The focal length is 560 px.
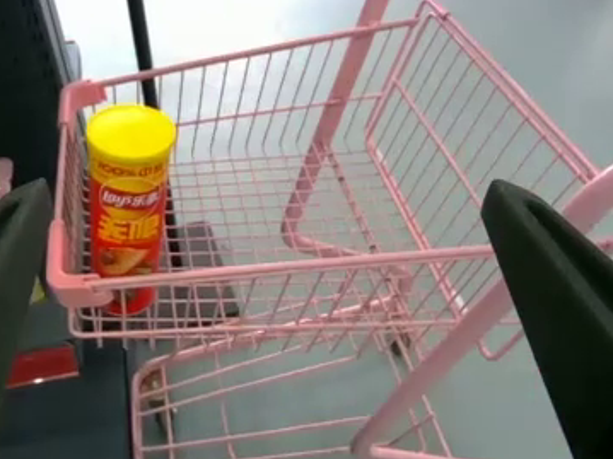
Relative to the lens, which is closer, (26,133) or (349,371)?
(26,133)

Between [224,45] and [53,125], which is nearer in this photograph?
[53,125]

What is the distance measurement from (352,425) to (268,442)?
0.17 meters

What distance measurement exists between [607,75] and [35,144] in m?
2.13

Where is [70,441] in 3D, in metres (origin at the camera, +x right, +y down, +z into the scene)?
(-0.417, 0.377, 0.939)

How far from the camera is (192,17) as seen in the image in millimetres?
2276

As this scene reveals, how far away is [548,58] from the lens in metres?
2.27

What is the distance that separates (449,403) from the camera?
4.026 feet

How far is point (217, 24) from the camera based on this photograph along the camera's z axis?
89.32 inches

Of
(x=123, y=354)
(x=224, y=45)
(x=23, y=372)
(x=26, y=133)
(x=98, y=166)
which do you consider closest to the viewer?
(x=98, y=166)

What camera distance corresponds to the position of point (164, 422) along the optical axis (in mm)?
1006

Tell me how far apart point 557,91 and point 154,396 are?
1798mm

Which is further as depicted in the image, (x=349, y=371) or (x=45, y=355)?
(x=349, y=371)

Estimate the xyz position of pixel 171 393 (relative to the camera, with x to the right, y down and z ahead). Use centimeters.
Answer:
(-27.2, 32.9, 108.9)

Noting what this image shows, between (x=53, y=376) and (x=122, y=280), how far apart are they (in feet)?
0.97

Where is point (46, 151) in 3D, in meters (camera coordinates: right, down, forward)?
(-0.377, -0.113, 0.760)

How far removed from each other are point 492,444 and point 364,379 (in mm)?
271

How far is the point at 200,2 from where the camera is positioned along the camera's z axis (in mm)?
2352

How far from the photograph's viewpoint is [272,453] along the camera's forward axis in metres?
1.05

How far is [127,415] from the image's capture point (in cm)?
97.8

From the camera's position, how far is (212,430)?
1.06 m

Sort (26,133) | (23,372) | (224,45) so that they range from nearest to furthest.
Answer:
(23,372)
(26,133)
(224,45)

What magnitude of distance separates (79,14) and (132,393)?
5.565ft
